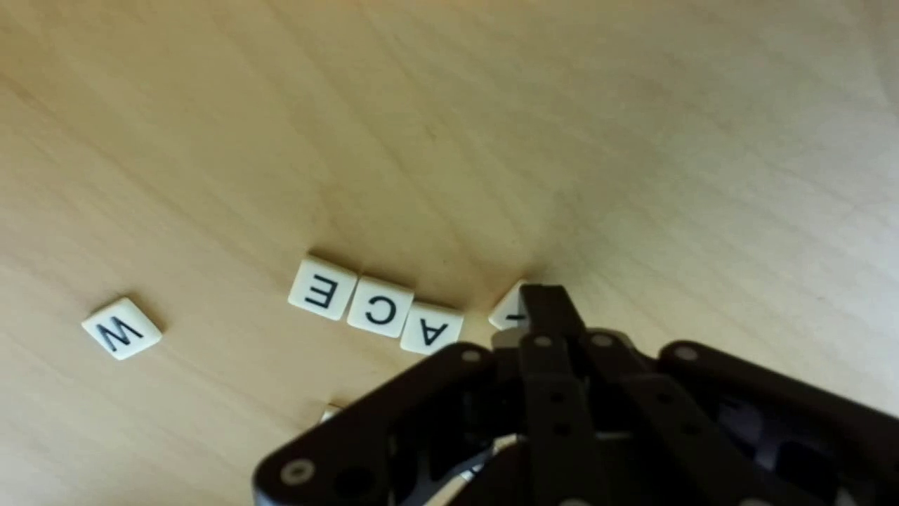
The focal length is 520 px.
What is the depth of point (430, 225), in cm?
16.3
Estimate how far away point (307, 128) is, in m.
0.149
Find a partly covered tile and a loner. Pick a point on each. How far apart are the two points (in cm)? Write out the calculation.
Partly covered tile: at (509, 308), depth ~ 17.6 cm
Loner: at (121, 328), depth ~ 17.4 cm
Gap across the image ~ 13.1 cm
Depth gap = 17.6 - 17.4 = 0.2 cm
Straight-line distance = sqrt(gap across the image**2 + depth gap**2) = sqrt(13.1**2 + 0.2**2) = 13.1 cm
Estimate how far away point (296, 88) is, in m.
0.144
